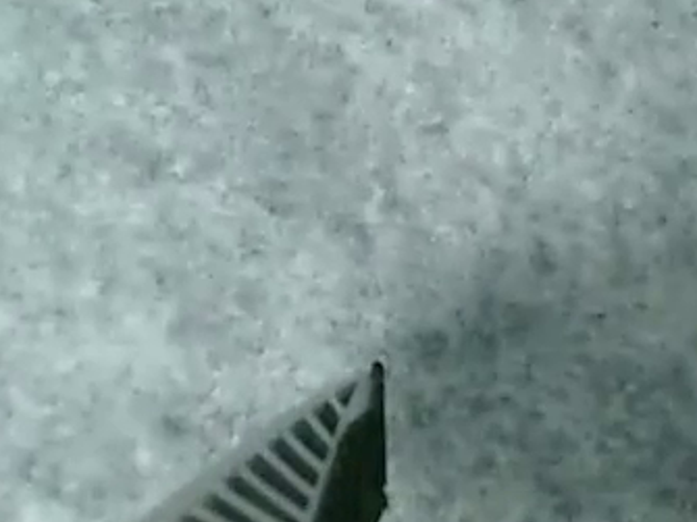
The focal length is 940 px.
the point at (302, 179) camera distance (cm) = 14.1
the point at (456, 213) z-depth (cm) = 13.9
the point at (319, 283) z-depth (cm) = 14.5
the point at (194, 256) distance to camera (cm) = 14.6
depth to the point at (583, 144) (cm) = 13.4
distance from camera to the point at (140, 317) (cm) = 15.0
